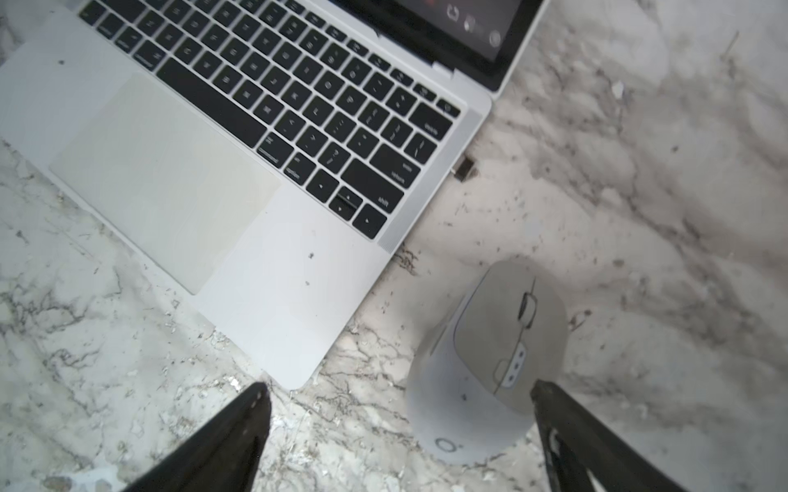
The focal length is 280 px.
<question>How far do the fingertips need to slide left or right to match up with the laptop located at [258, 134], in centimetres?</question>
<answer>9.3 cm to the left</answer>
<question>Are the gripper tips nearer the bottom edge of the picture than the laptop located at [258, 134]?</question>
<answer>yes</answer>
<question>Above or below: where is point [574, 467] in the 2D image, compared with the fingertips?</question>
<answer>below</answer>
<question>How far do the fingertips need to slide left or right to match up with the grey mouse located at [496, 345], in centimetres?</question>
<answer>4.7 cm to the right</answer>
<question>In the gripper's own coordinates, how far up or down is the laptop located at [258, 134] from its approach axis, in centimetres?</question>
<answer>6.7 cm up</answer>
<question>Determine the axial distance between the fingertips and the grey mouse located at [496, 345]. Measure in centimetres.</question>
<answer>3.6 cm</answer>
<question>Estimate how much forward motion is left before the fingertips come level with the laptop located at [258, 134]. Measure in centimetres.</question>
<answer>13.2 cm</answer>
